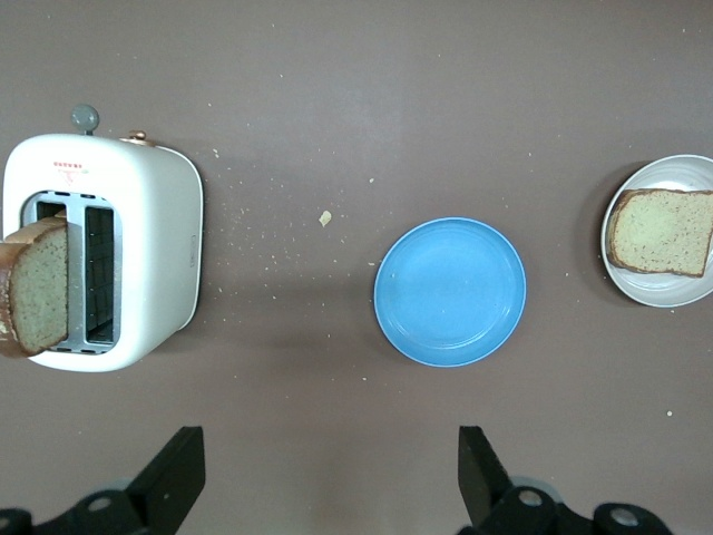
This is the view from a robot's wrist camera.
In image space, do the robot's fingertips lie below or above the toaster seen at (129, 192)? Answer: Below
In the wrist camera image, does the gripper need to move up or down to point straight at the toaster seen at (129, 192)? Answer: Up
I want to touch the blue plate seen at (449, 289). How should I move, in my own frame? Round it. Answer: 13 cm to the right, 0 cm up, 41 cm forward
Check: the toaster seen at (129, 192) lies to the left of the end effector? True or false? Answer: True
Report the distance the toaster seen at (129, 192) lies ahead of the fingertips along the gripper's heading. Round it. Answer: 23 cm
